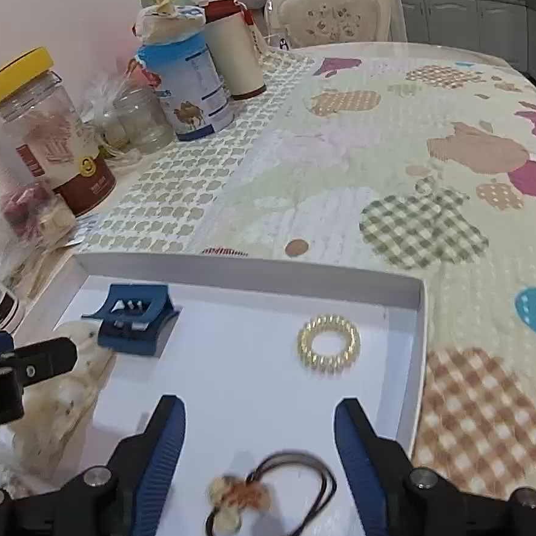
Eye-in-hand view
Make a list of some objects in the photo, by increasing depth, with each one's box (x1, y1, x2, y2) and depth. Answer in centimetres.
- pearl spiral hair tie: [297, 315, 360, 373]; 23.8 cm
- blue hair claw clip: [82, 284, 179, 356]; 27.6 cm
- blue milk powder can: [137, 33, 234, 141]; 48.1 cm
- clear glass jar: [114, 85, 174, 154]; 52.8 cm

